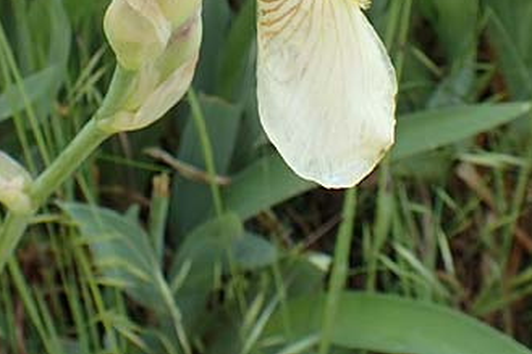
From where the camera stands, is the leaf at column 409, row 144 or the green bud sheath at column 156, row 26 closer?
green bud sheath

